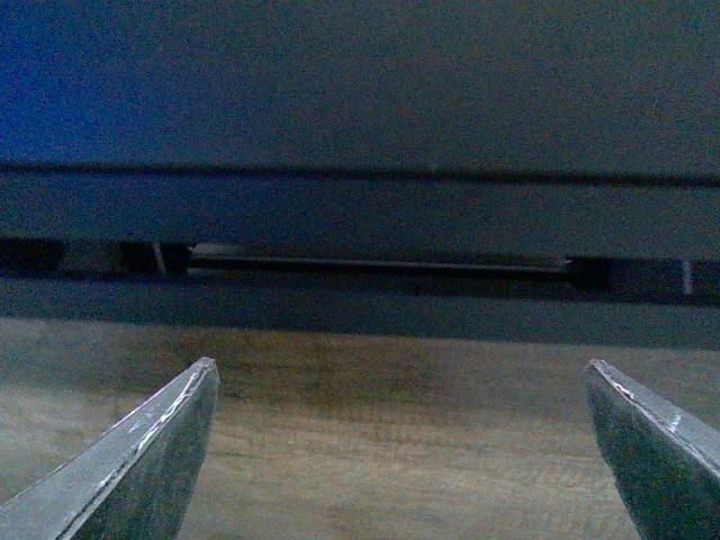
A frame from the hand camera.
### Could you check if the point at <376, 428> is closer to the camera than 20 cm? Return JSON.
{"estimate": false}

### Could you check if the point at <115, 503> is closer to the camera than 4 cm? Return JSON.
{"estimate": false}

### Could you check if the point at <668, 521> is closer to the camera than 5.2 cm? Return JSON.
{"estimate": false}

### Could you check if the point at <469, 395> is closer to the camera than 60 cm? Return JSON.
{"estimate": true}

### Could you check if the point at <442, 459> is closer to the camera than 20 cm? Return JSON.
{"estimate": false}

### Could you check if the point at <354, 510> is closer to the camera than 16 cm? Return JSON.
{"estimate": false}

